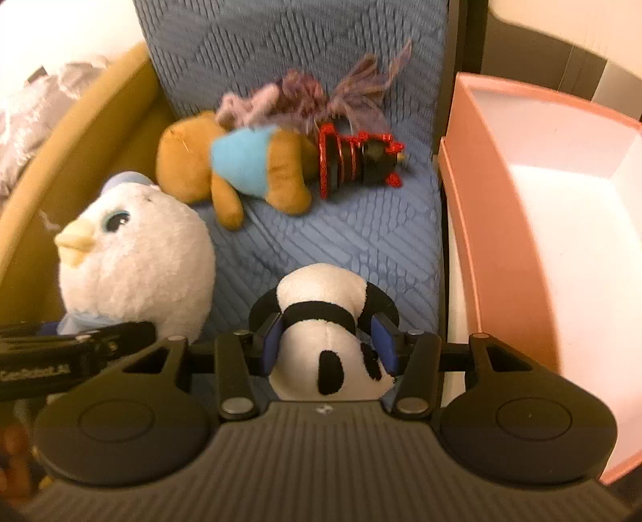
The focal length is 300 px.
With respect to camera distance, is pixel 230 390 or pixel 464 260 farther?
pixel 464 260

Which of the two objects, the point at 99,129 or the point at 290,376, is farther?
the point at 99,129

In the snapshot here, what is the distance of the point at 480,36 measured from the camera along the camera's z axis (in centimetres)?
19.3

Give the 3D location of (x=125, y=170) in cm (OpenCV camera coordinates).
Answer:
(-24.9, -11.7, 29.6)

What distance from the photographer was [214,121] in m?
0.31

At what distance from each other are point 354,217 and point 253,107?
177 mm

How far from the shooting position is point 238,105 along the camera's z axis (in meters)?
0.31

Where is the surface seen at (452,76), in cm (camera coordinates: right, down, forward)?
(12.4, -18.5, 23.5)

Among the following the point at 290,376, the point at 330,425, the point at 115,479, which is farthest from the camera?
the point at 290,376

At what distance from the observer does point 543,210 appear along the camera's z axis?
0.30 metres

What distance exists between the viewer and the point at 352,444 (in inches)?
1.91

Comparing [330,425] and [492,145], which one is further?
[492,145]

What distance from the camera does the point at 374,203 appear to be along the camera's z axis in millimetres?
342

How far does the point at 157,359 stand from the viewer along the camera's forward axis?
0.08m

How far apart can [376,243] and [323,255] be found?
60mm

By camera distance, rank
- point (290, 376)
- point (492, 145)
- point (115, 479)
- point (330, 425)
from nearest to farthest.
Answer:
point (115, 479) < point (330, 425) < point (290, 376) < point (492, 145)

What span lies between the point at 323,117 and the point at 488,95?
7.39 inches

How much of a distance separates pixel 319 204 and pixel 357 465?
330 millimetres

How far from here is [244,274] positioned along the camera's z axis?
321 mm

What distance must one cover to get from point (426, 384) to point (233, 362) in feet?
0.17

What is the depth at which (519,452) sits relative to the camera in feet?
0.13

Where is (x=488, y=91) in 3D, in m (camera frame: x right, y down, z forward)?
(0.164, -0.176, 0.236)

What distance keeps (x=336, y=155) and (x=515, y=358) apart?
0.28 m
